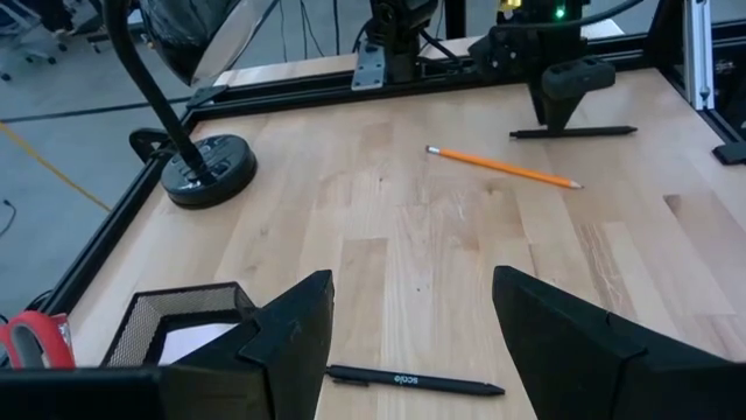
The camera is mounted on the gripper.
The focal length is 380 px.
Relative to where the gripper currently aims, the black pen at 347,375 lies 3.4 cm left and 17.2 cm down.
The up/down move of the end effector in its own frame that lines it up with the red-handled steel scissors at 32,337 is 8.6 cm down.
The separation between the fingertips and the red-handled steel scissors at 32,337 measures 24.0 cm.
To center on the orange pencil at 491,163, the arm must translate right.
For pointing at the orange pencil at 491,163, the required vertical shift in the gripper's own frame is down.
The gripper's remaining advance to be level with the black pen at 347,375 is 14.7 cm.
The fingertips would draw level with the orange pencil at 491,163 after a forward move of 34.6 cm.
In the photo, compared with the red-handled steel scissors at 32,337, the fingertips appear higher.
